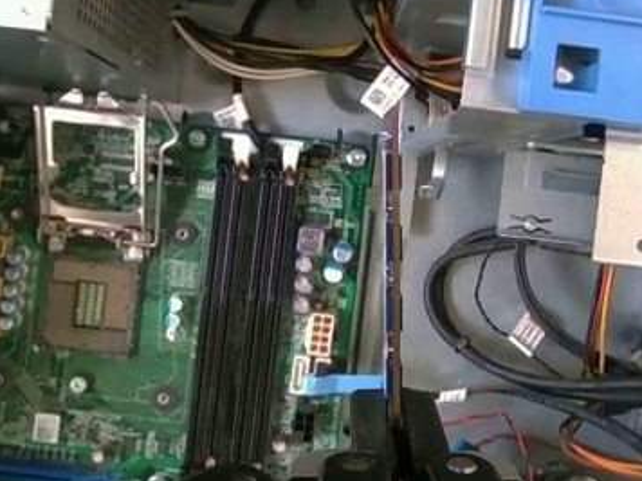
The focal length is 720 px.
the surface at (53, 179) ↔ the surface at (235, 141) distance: 8.4 centimeters.
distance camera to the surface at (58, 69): 25.1 centimeters.
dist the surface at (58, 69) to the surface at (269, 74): 10.0 centimeters.
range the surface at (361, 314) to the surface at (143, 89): 14.1 centimeters.
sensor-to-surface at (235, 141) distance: 31.1 centimeters.
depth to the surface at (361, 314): 33.7 centimeters.
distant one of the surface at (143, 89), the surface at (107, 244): The surface at (107, 244).
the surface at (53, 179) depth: 31.9 centimeters.
